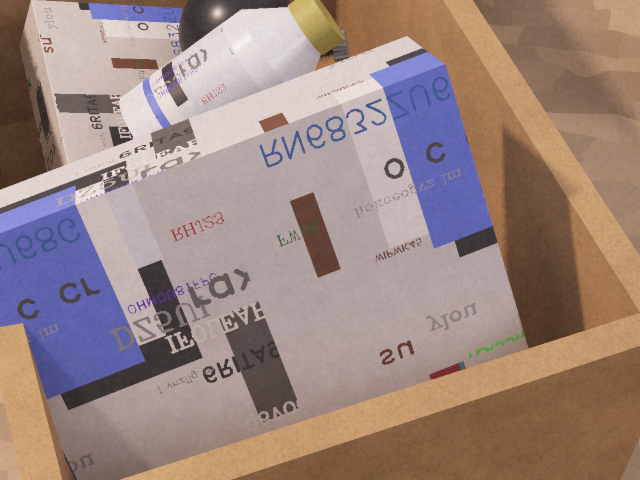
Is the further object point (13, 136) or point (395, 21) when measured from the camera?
point (13, 136)

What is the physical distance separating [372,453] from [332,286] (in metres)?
0.074

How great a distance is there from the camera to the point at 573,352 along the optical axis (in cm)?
46.3

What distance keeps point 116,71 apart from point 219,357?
225 mm

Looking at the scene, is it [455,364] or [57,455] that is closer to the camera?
[57,455]

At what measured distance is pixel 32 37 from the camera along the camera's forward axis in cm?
66.2

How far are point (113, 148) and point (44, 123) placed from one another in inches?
5.88

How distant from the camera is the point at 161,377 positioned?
49.2cm

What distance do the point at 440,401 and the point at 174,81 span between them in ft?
0.738

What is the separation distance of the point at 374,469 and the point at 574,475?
128mm

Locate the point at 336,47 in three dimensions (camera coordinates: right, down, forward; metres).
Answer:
(0.009, -0.100, 0.616)

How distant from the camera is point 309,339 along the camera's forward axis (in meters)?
0.498

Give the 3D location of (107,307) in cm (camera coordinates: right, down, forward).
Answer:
(-8.5, 2.7, 47.6)

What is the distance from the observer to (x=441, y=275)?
1.639 feet

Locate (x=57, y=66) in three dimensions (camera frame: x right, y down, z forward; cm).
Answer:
(-14.1, -9.3, 64.0)

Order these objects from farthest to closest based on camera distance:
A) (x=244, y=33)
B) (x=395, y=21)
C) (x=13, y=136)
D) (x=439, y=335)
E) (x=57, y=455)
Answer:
1. (x=13, y=136)
2. (x=395, y=21)
3. (x=244, y=33)
4. (x=439, y=335)
5. (x=57, y=455)

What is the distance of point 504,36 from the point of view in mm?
817

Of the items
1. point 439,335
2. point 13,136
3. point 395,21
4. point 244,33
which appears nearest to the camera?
point 439,335

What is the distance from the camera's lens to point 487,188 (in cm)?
60.0

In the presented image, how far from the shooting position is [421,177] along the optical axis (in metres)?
0.482

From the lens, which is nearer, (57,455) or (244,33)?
(57,455)

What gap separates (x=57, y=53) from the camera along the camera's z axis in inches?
25.42

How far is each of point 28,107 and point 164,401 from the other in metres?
0.326
